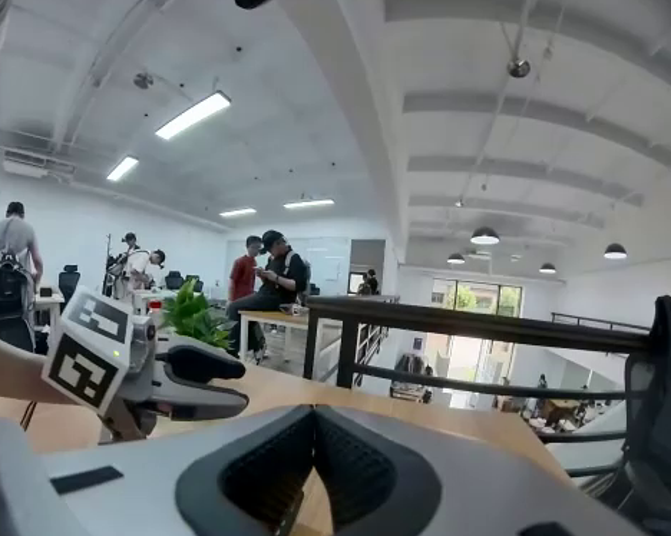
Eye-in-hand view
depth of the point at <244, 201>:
670.9 centimeters
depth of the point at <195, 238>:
622.9 centimeters
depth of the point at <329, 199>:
505.2 centimeters
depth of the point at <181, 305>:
51.3 centimeters
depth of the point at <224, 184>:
561.7 centimeters
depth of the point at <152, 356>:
16.1 centimeters
